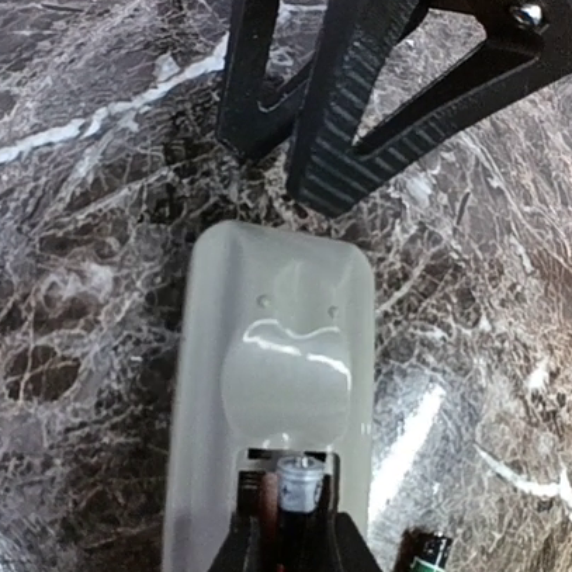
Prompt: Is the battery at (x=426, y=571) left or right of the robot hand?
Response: right

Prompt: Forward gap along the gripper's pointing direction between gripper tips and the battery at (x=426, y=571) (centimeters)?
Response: 0.8 cm

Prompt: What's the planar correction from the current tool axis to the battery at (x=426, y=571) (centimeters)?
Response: right 3.8 cm / down 3.3 cm

